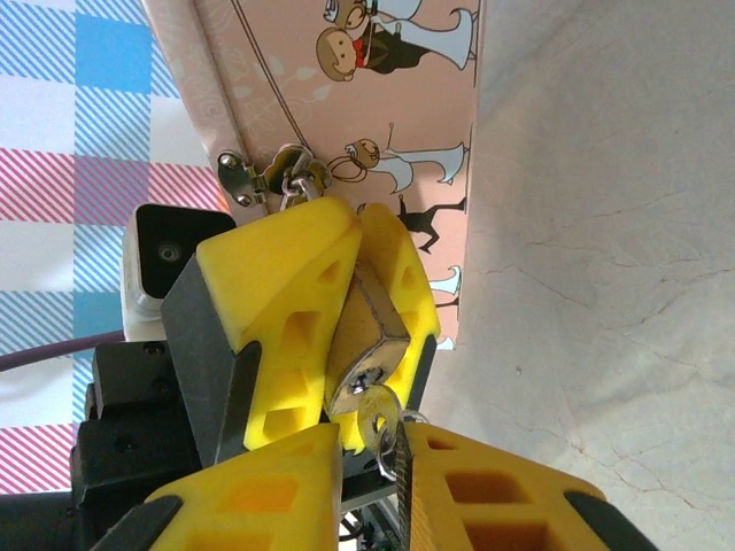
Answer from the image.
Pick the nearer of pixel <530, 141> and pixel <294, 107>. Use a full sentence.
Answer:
For pixel <530, 141> versus pixel <294, 107>, closer to the camera is pixel <294, 107>.
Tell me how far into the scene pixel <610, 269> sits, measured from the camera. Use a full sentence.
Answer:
The distance from the camera to pixel <610, 269> is 19.7 cm.
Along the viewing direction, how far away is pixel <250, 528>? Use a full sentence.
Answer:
Pixel <250, 528> is at a depth of 5.8 cm.
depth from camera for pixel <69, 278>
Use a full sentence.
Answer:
The image puts pixel <69, 278> at a depth of 57.3 cm.
